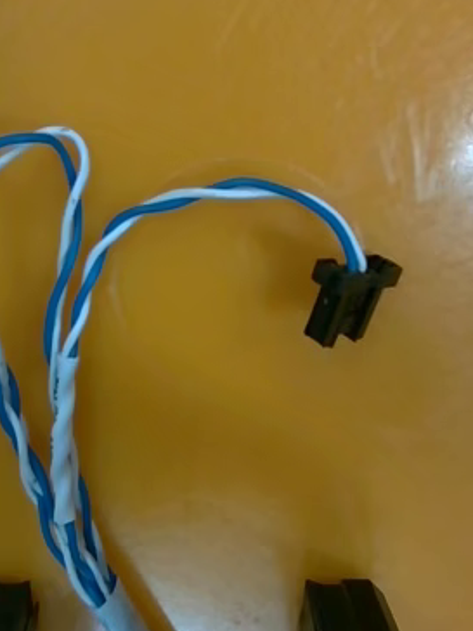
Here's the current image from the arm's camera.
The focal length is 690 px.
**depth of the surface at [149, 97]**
3.2 inches

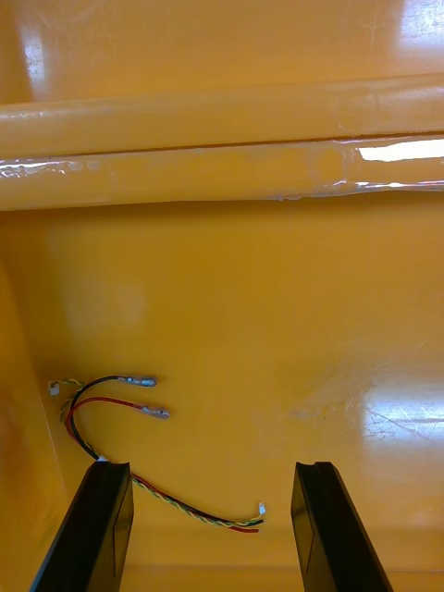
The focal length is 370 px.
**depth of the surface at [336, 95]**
4.0 inches

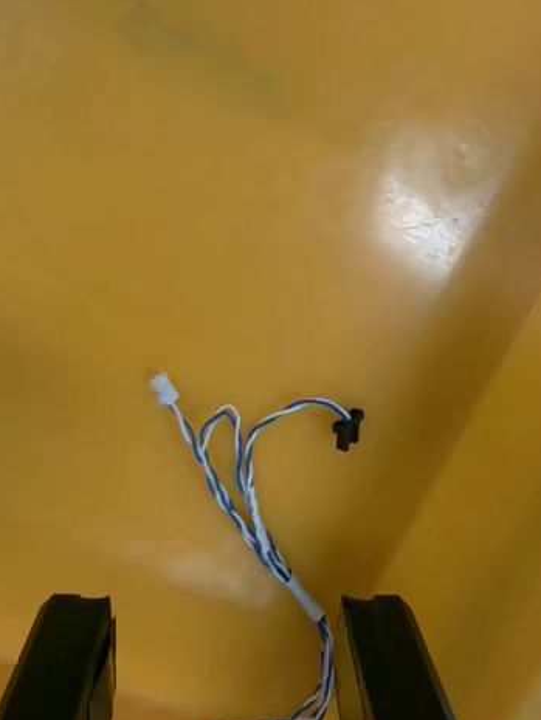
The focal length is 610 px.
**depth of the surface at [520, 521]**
7.4 inches

